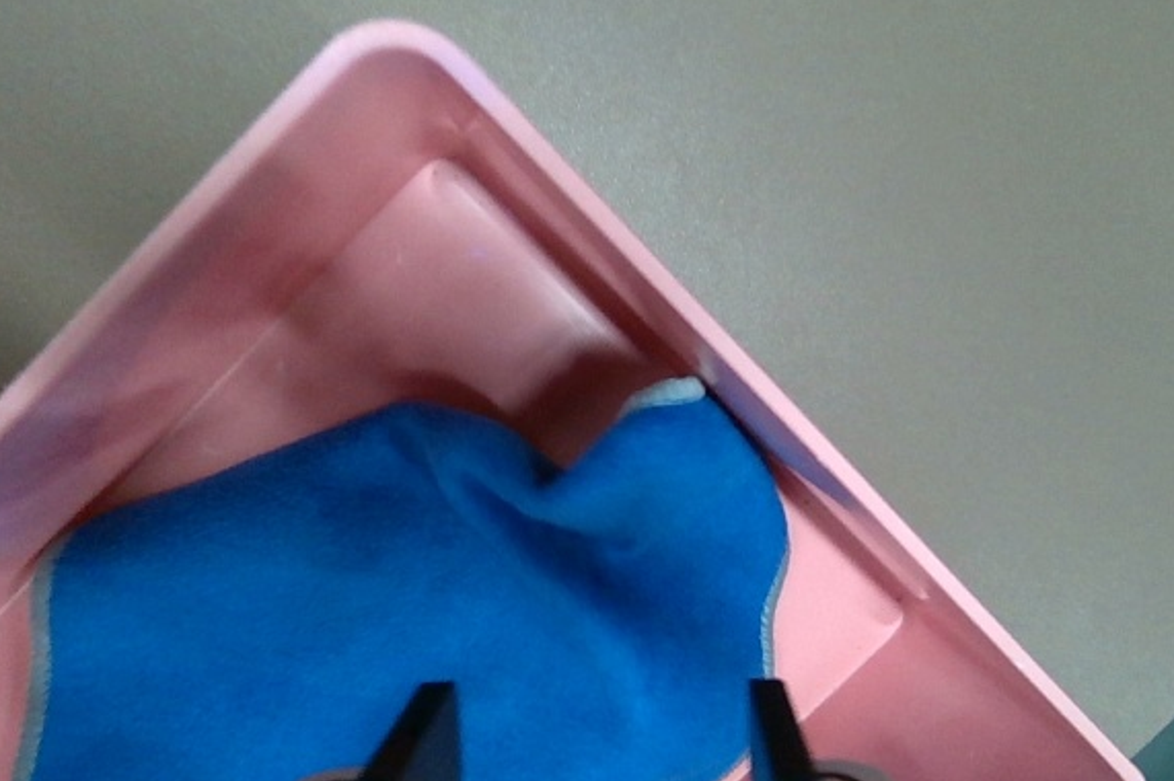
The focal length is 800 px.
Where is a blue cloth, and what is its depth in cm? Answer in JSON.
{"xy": [247, 619], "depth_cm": 23.4}
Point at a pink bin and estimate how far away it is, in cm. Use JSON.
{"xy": [393, 243], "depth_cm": 22.4}
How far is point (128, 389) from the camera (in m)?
0.165
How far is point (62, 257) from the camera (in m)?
0.211
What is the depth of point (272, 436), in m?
0.232
